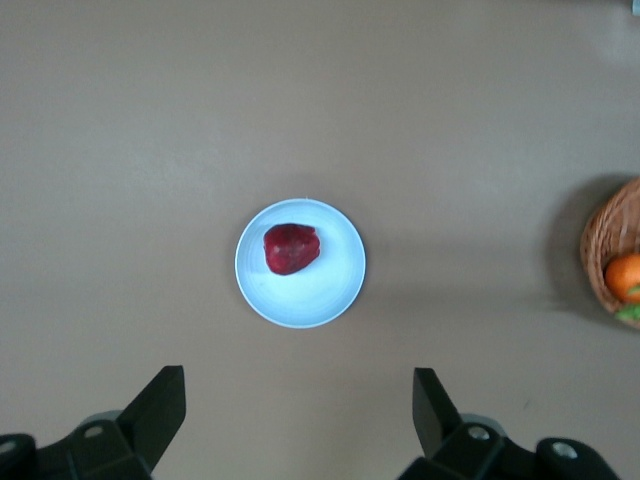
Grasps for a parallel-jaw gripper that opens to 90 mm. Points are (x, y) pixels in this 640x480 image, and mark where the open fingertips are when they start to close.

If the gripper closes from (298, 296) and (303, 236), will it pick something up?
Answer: No

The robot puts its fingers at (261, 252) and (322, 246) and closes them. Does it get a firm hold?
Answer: Yes

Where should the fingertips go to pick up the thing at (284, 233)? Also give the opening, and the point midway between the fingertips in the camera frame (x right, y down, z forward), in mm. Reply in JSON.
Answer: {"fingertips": [[260, 239], [319, 257]], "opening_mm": 90, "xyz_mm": [-48, 6, 567]}

